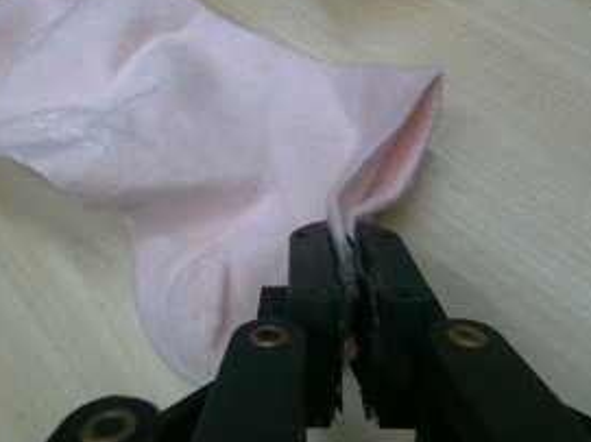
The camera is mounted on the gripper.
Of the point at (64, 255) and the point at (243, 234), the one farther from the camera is the point at (64, 255).
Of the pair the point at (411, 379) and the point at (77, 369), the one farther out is the point at (77, 369).
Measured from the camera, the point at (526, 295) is 4.3 inches away.
